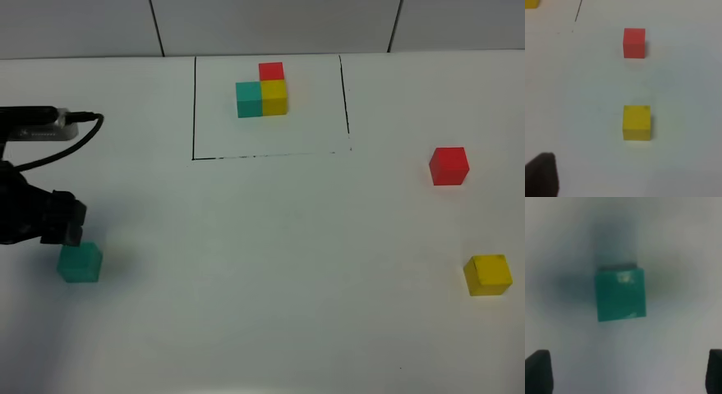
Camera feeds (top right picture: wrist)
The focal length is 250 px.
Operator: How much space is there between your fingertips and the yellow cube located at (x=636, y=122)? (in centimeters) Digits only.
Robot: 23.3
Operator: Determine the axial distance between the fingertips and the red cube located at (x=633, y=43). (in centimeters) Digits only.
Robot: 35.1
